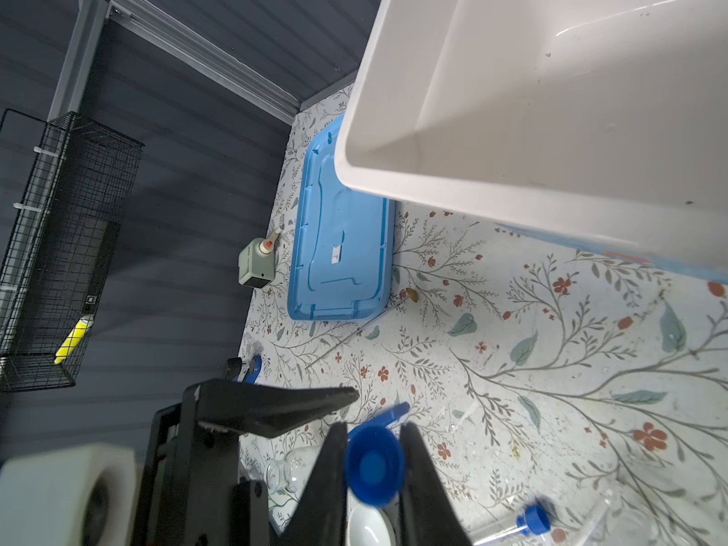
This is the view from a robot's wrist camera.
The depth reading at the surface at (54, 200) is 20.9 inches.
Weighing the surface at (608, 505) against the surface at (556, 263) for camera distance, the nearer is the surface at (608, 505).
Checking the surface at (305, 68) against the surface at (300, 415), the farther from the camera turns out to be the surface at (305, 68).
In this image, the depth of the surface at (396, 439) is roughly 3.0 inches.
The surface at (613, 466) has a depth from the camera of 8.0 inches.
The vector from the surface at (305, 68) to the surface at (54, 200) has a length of 19.8 inches.
